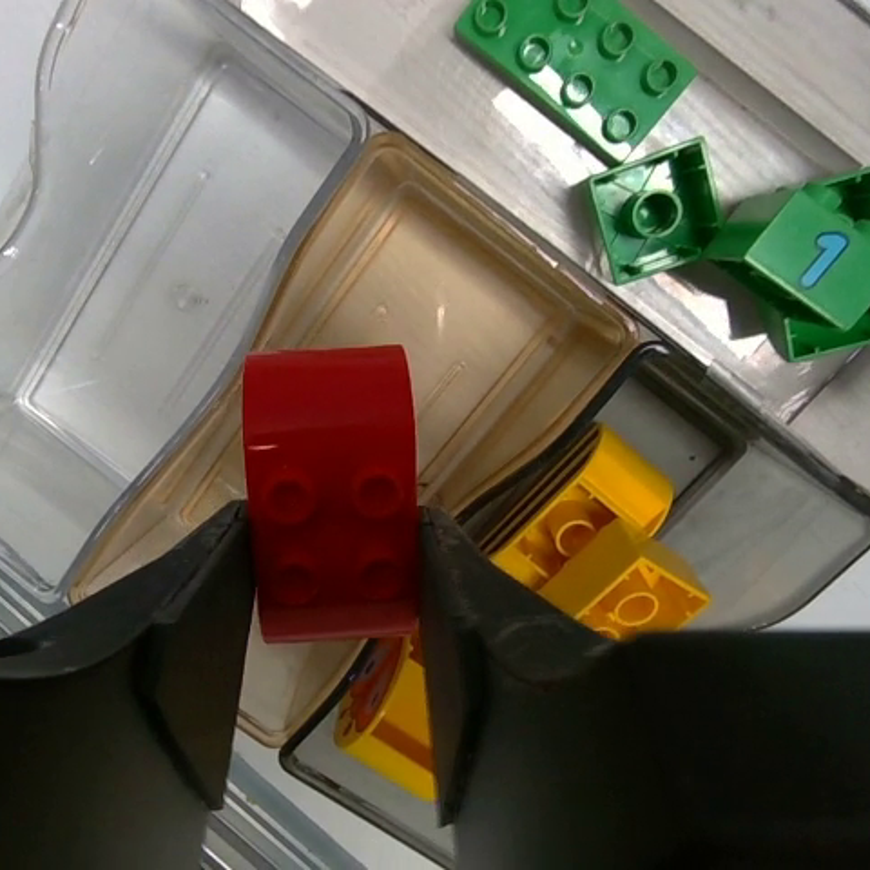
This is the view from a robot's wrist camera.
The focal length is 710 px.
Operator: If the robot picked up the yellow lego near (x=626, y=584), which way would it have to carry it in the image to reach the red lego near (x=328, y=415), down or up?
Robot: Up.
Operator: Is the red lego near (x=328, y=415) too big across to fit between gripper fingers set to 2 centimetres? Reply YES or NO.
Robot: YES.
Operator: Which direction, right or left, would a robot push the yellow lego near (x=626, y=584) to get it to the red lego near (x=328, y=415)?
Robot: Left.
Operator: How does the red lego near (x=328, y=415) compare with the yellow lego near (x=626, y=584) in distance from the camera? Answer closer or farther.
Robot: Closer.
